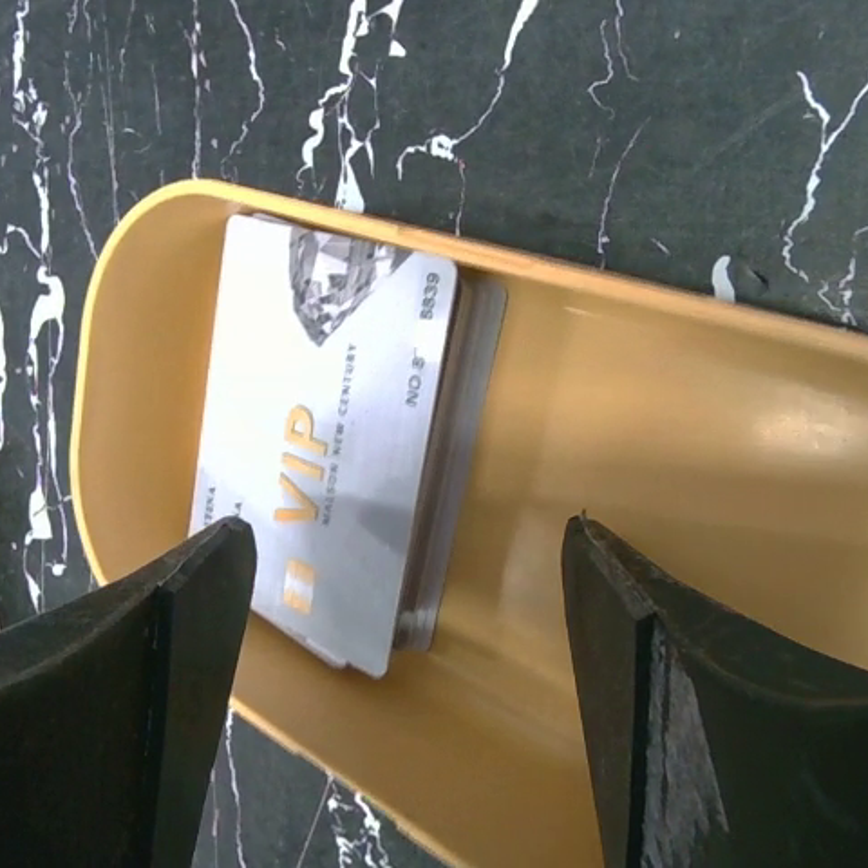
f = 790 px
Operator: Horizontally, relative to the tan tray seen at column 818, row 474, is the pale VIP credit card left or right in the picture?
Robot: Left.
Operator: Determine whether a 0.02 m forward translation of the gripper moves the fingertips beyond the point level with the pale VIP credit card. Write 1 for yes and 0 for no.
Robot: 0
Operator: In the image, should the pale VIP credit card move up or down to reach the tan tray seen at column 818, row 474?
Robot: Down.
